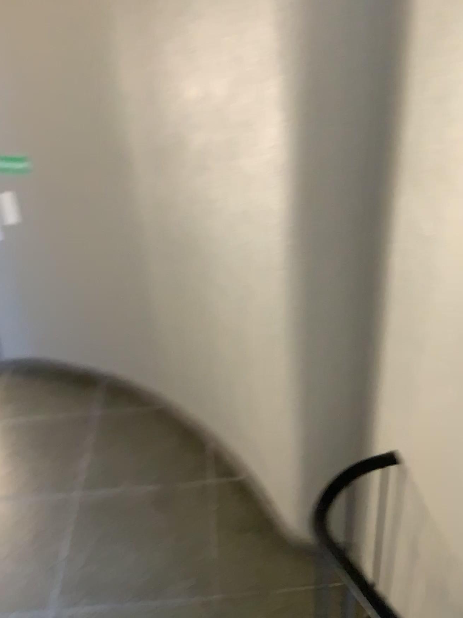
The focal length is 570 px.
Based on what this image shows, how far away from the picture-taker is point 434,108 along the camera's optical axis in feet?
4.58

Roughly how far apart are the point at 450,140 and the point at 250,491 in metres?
2.20

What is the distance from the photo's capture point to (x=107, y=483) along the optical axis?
3133 millimetres

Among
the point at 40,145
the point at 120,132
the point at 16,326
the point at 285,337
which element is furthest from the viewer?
the point at 16,326

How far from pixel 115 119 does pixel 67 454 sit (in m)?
1.92

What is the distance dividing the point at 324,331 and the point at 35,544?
180 centimetres

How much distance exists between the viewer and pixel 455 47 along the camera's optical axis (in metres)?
1.26

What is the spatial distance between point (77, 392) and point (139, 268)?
1.13 metres

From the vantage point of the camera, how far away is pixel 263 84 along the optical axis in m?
1.91

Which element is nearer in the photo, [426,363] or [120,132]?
[426,363]

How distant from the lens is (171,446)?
3384 mm

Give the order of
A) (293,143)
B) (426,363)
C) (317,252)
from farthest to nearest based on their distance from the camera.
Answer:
1. (317,252)
2. (293,143)
3. (426,363)

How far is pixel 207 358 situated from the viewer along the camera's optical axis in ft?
10.0

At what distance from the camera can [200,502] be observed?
298cm

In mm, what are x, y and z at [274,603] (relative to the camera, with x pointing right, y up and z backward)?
(183, -1249, -2460)

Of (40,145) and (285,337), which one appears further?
(40,145)

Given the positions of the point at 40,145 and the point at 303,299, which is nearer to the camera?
the point at 303,299

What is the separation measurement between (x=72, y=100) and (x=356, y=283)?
75.6 inches

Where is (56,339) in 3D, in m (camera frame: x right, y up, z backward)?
(-1.24, -0.22, -4.03)

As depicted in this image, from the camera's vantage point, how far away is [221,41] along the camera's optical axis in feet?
6.82

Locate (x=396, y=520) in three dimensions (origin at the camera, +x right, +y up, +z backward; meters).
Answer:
(0.56, -0.72, -1.96)

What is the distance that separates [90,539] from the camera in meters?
2.82

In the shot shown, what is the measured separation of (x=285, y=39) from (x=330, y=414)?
1.41 m
